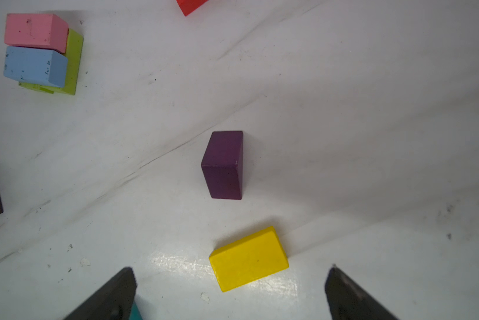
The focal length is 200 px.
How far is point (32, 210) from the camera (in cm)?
23.0
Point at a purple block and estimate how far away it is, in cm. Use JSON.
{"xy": [221, 164], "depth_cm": 15.1}
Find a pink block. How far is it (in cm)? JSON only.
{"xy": [40, 31], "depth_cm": 19.1}
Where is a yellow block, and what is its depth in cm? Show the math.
Position in the image: (252, 258)
Opposite edges: (214, 272), (281, 246)
Apparent size = √((281 − 214)² + (272 − 246)²) = 72 px
Actual size ≈ 6.0 cm
Depth = focal length × actual size ÷ apparent size = 200 × 6.0 ÷ 72 = 16.7 cm
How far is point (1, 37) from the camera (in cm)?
24.2
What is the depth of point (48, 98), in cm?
22.5
